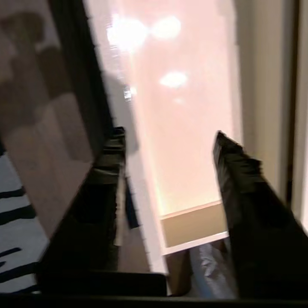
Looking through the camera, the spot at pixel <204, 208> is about 47cm away.
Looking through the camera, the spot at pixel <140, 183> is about 29cm away.
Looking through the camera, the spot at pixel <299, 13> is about 27cm away.
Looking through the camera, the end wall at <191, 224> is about 45cm away.
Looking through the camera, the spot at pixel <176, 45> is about 35cm away.
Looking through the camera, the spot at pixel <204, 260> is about 80cm away.
